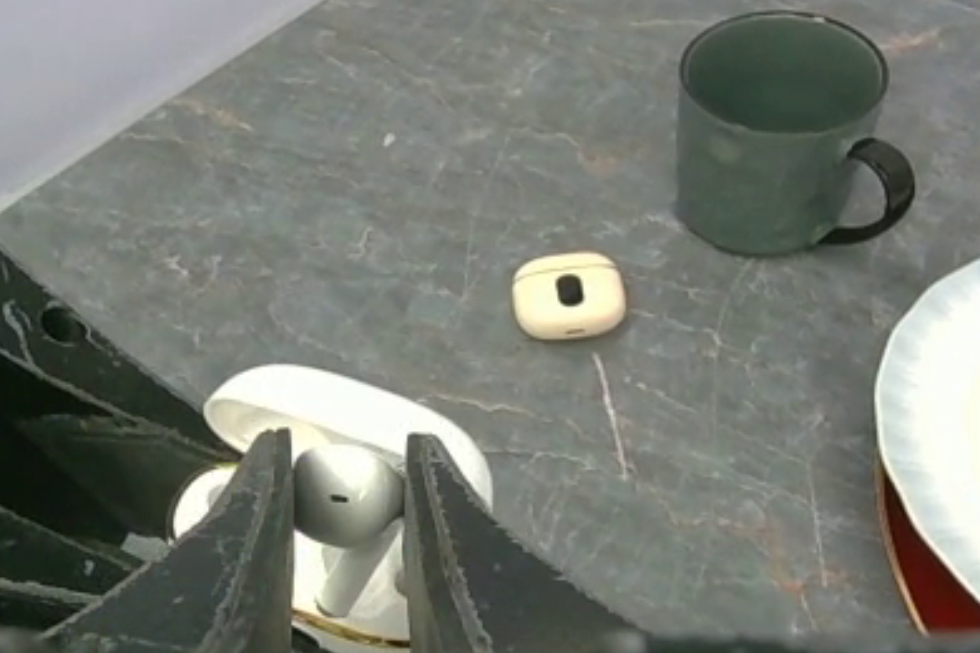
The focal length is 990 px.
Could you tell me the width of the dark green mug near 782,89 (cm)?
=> 8.3
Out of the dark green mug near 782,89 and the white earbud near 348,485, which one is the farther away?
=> dark green mug
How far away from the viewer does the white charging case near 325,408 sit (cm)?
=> 16.7
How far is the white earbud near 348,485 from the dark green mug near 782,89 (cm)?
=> 42.2
